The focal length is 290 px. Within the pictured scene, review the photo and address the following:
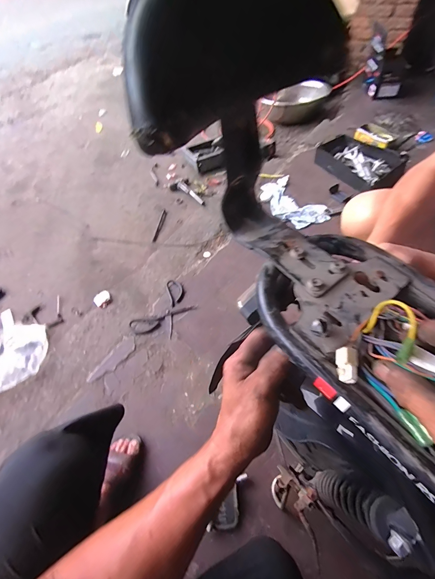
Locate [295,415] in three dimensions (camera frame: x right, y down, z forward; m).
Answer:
(0.110, 0.178, 0.408)

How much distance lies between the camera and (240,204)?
304mm

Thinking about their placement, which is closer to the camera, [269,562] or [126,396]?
[269,562]

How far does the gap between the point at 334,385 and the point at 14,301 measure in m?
1.242

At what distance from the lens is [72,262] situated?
1180 mm

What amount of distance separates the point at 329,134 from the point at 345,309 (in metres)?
1.570

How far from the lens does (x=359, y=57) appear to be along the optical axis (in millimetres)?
1886

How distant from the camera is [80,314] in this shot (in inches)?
40.98

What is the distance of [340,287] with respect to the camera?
26.8cm

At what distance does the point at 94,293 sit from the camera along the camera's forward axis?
108.5 centimetres

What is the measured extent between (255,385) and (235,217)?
17.1 centimetres

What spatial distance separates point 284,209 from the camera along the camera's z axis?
3.882ft

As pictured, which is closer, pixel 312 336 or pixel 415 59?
pixel 312 336

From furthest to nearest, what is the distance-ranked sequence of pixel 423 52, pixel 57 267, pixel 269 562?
1. pixel 423 52
2. pixel 57 267
3. pixel 269 562

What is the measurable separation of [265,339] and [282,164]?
1.369 m

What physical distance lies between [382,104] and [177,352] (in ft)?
6.037

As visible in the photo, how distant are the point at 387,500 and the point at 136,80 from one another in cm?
40.3

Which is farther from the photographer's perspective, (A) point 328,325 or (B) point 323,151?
(B) point 323,151

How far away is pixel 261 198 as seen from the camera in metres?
1.240

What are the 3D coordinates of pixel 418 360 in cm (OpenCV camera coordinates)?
(13.8, 4.8, 19.8)

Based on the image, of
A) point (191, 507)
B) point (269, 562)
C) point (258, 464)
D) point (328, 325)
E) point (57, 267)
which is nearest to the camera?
point (328, 325)

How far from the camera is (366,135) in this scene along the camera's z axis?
1.412 m

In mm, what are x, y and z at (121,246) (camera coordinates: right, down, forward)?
(-415, -186, 1247)
